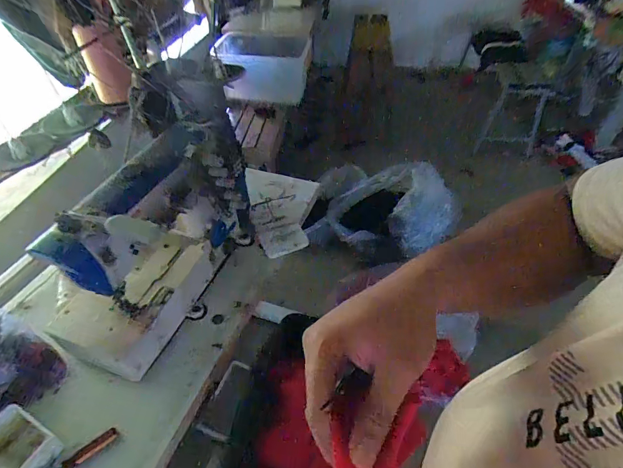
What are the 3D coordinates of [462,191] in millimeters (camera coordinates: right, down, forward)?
(656, -186, 1574)

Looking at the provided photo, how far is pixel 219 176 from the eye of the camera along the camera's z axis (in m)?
0.730

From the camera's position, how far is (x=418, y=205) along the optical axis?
1569 millimetres

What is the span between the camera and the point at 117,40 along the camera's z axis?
0.768 meters

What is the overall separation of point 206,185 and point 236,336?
0.334 m

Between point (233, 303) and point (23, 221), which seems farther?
point (23, 221)

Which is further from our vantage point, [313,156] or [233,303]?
[313,156]

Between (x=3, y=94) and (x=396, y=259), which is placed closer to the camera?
(x=3, y=94)

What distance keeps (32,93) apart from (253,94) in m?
0.876

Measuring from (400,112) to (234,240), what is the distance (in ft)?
3.044

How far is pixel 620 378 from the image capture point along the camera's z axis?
209 mm

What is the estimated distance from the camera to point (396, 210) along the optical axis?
159.3cm

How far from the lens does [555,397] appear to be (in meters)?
0.242

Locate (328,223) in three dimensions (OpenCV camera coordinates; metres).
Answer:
(0.079, -0.047, 1.633)

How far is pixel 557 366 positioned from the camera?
0.243 metres

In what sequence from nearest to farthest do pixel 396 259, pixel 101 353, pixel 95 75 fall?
pixel 101 353
pixel 95 75
pixel 396 259

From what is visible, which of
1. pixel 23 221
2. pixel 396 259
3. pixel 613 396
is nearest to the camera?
pixel 613 396

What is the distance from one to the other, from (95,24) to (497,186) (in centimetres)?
140.9

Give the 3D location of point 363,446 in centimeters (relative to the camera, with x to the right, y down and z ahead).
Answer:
(3.1, 12.6, 21.5)

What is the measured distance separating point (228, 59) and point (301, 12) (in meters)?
0.527

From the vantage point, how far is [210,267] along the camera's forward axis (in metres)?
0.828

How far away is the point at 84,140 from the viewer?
830 millimetres

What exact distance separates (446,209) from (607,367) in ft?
4.754
